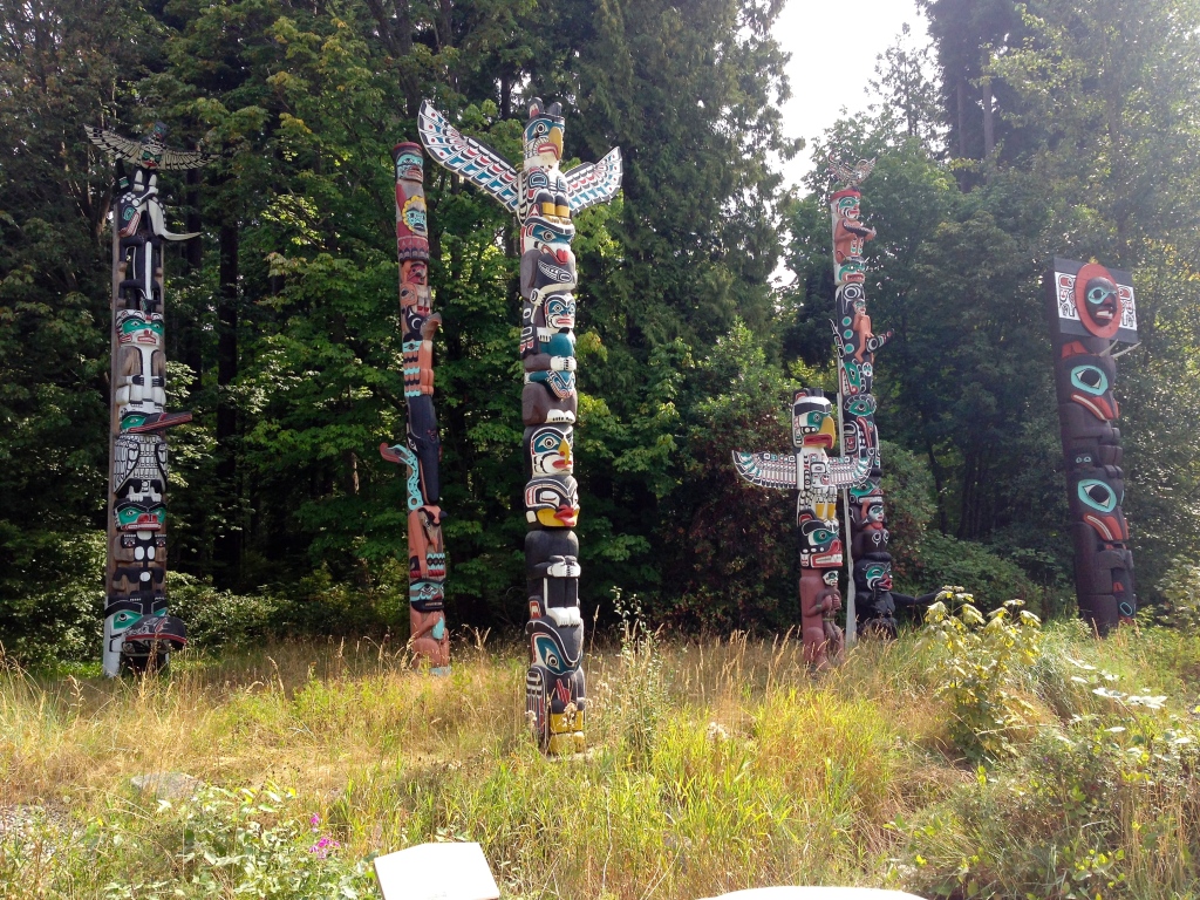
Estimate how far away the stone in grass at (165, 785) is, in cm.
424.6
